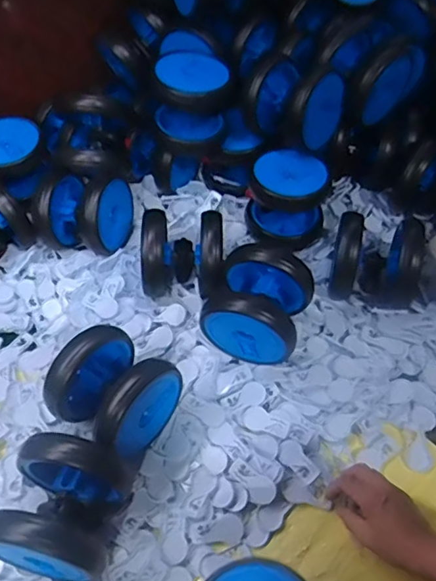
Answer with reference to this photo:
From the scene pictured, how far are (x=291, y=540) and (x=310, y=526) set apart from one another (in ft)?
0.10

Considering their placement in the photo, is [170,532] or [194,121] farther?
[194,121]

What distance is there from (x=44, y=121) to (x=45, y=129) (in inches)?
0.68

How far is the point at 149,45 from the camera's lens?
1015 mm

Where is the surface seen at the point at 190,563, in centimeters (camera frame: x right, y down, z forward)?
(-3.3, 32.3, 61.8)

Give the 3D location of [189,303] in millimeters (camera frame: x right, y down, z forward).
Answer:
(-44, 21, 811)

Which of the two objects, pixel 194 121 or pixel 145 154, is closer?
pixel 194 121

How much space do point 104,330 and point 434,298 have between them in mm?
497

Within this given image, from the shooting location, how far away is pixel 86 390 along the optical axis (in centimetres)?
66.4

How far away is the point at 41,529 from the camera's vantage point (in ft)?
1.68

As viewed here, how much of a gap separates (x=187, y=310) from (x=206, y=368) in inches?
4.09

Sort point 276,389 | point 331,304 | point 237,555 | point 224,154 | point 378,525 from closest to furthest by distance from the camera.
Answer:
point 378,525, point 237,555, point 276,389, point 331,304, point 224,154

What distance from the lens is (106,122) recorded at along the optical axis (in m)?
0.87

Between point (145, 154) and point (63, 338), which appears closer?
point (63, 338)

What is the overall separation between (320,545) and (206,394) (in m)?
0.24

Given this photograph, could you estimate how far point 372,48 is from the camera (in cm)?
88.2

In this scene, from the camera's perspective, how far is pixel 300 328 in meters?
0.79

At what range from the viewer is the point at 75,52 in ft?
3.29

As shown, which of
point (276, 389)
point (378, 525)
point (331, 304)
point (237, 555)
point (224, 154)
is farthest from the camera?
point (224, 154)

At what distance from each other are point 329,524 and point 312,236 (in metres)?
0.46

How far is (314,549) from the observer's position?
0.63 metres

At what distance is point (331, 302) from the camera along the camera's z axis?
2.710 ft

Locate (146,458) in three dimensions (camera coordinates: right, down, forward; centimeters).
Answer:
(-9.3, 21.9, 68.1)
